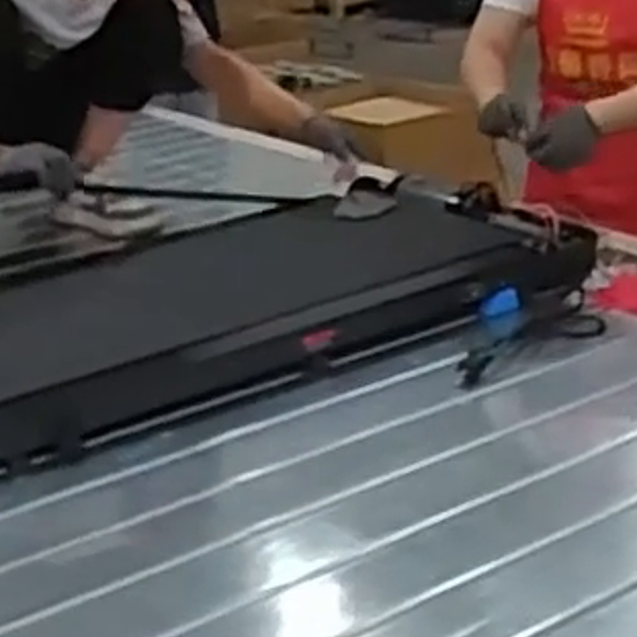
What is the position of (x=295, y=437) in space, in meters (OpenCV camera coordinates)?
(-0.029, 0.151, 1.527)

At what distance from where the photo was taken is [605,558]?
3.988 feet

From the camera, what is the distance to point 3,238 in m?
2.35

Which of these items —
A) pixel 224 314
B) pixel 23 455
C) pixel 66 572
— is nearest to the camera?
pixel 66 572

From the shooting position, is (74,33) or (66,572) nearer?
(66,572)

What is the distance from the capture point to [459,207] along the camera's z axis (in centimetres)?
213.7

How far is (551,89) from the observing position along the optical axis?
2325 mm

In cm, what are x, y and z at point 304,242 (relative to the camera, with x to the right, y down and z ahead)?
(-2.6, -13.2, 213.4)

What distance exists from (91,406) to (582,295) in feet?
2.61

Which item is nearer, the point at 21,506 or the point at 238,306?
the point at 21,506

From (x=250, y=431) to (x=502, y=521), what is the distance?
394mm

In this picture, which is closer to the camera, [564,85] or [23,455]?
[23,455]

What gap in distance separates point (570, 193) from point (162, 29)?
0.83 meters

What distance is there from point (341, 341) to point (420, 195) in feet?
1.78

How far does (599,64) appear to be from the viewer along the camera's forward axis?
2.25 meters

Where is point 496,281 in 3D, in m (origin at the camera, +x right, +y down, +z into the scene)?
(0.274, -0.055, 1.896)

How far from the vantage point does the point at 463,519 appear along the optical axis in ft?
4.17

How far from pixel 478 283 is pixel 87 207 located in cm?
88.5

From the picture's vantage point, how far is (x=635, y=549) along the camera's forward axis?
4.012 feet

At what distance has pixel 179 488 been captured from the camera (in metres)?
1.45

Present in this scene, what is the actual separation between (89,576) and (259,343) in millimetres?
511

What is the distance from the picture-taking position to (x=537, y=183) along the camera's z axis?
2.38 m

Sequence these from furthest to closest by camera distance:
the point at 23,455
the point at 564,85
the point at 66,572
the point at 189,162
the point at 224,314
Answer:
the point at 189,162 → the point at 564,85 → the point at 224,314 → the point at 23,455 → the point at 66,572
